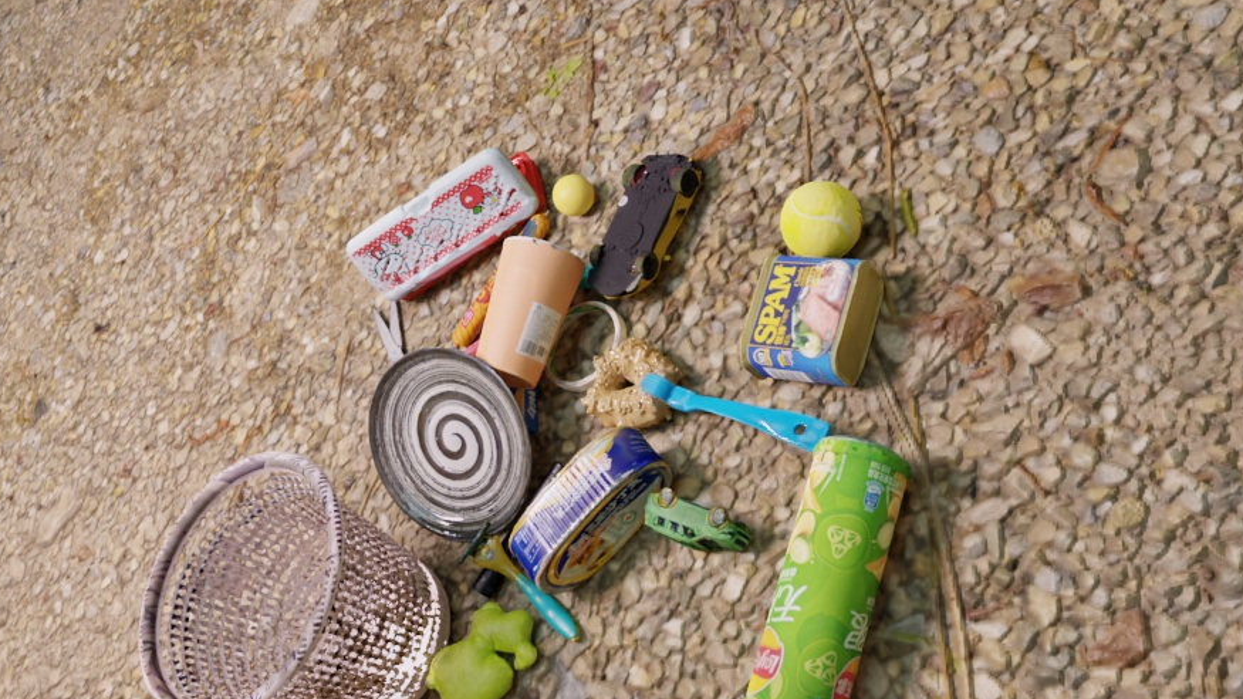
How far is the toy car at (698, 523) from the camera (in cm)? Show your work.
Edge pixels: (646, 504), (751, 544)
True size across the line of sight ≈ 8.8 cm
Size in pixels = sqrt((751 - 646)^2 + (544 - 504)^2) = 112 px
Focal length ≈ 1300 px
Depth = focal length * true size / size in pixels = 1300 * 8.8 / 112 = 102.1 cm
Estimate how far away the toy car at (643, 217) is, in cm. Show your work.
Edge pixels: (674, 154), (613, 298)
True size across the line of sight ≈ 14.2 cm
Size in pixels = sqrt((674 - 613)^2 + (298 - 154)^2) = 156 px
Depth = focal length * true size / size in pixels = 1300 * 14.2 / 156 = 118.3 cm
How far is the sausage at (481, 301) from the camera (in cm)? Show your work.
Edge pixels: (547, 211), (456, 346)
True size across the line of sight ≈ 16.0 cm
Size in pixels = sqrt((547 - 456)^2 + (346 - 211)^2) = 163 px
Depth = focal length * true size / size in pixels = 1300 * 16.0 / 163 = 127.6 cm
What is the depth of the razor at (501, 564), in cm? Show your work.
Edge pixels: (469, 546), (580, 635)
True size across the line of sight ≈ 11.9 cm
Size in pixels = sqrt((580 - 469)^2 + (635 - 546)^2) = 142 px
Depth = focal length * true size / size in pixels = 1300 * 11.9 / 142 = 108.9 cm
